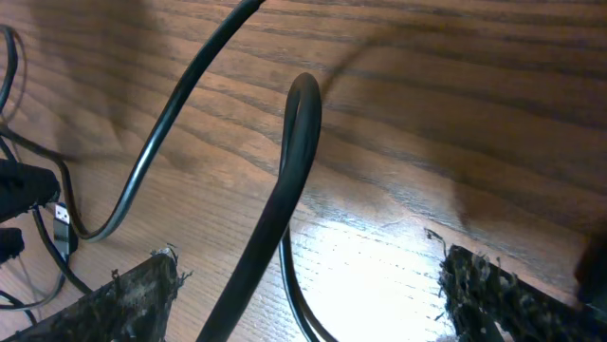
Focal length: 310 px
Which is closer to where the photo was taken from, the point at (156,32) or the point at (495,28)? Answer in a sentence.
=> In the comparison between the point at (156,32) and the point at (495,28), the closer to the camera is the point at (495,28).
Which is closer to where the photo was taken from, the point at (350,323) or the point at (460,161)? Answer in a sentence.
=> In the comparison between the point at (350,323) and the point at (460,161), the closer to the camera is the point at (460,161).
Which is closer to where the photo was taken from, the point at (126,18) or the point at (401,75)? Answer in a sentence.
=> In the comparison between the point at (126,18) and the point at (401,75), the closer to the camera is the point at (401,75).
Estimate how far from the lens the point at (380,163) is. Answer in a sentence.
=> Measured from the camera, the point at (380,163) is 124 millimeters away.
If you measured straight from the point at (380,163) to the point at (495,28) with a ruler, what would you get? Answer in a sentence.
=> Measured in 3D, the distance from the point at (380,163) to the point at (495,28) is 60 millimeters.
